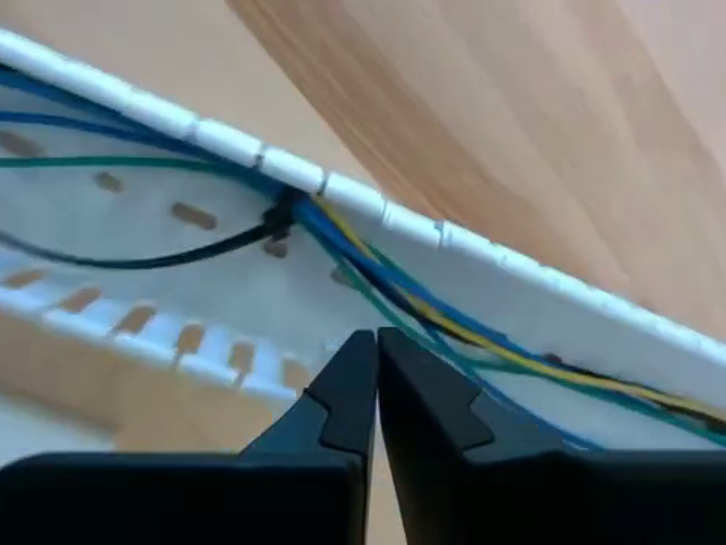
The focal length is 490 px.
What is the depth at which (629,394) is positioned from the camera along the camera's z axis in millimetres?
175

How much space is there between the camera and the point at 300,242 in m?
0.143

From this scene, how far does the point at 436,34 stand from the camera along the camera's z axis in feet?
0.460

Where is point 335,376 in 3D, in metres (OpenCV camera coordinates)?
(-0.005, 0.017, 0.079)

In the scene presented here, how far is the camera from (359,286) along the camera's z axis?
0.149m

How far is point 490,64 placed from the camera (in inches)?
5.69

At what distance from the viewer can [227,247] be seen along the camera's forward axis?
0.141 m

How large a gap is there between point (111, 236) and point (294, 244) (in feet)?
0.168

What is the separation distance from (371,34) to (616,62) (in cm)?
7.6

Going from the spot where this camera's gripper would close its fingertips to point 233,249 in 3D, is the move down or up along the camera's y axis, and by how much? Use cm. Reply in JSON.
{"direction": "up", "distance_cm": 2.5}

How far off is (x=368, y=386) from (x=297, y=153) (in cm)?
8.4

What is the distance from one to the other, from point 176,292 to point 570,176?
0.411ft

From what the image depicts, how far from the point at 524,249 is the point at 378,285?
4.8cm

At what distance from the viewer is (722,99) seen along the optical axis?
16.0 cm

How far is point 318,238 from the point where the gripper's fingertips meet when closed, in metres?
0.049

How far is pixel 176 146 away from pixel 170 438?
0.087 meters

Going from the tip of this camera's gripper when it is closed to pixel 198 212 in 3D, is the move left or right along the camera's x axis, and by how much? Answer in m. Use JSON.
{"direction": "left", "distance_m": 0.053}

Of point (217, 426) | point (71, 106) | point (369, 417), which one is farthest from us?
point (217, 426)

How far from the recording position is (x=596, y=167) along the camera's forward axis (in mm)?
156

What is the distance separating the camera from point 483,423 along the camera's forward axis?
65 mm

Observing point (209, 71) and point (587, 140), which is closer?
point (209, 71)

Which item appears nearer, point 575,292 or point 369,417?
point 369,417

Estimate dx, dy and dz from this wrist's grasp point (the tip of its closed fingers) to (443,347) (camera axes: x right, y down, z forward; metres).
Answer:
(0.019, 0.005, 0.049)

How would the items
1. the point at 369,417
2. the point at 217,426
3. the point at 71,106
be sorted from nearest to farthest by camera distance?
the point at 369,417 < the point at 71,106 < the point at 217,426

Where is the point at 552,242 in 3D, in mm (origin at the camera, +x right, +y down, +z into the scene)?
(60, -9, 158)

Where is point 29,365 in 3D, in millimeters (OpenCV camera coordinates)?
(-96, 27, 136)

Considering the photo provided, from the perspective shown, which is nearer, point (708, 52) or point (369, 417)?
point (369, 417)
